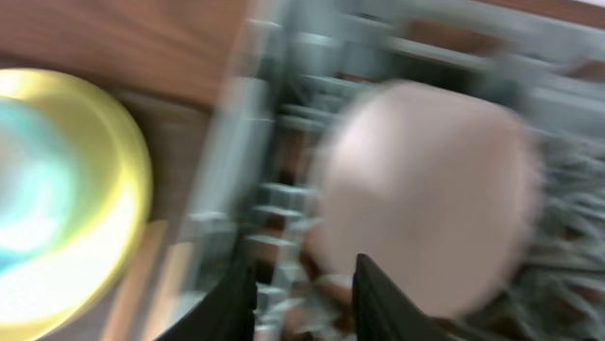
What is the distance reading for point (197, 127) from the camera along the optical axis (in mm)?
241

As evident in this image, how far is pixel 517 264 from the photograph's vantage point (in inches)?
8.59

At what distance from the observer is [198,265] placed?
126mm

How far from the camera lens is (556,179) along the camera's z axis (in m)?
0.23

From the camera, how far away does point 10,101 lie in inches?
7.16

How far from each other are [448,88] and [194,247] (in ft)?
0.63

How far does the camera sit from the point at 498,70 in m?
0.19

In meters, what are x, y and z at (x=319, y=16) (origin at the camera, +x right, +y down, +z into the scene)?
(0.010, -0.087, 0.176)

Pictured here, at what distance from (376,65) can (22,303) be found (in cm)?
28.0

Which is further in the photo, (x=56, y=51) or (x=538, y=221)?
(x=56, y=51)

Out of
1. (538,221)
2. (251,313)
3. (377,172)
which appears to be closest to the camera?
(251,313)

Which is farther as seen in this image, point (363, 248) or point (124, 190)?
point (124, 190)

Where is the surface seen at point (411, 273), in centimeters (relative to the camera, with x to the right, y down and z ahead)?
(4.6, 4.3, 13.1)

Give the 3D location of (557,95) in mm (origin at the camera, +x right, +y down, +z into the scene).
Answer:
(160, -47, 196)

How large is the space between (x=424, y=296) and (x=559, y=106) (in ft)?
0.54

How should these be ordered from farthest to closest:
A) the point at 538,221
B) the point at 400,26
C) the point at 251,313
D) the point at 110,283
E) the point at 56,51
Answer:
the point at 56,51, the point at 538,221, the point at 110,283, the point at 400,26, the point at 251,313

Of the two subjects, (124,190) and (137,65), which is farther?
(137,65)

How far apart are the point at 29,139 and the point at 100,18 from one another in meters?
0.14

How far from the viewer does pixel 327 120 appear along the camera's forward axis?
232 millimetres

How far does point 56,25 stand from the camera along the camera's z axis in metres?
0.26

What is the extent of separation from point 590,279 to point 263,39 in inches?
10.24

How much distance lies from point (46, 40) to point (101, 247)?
0.605 ft

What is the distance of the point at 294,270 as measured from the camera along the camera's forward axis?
0.682 feet
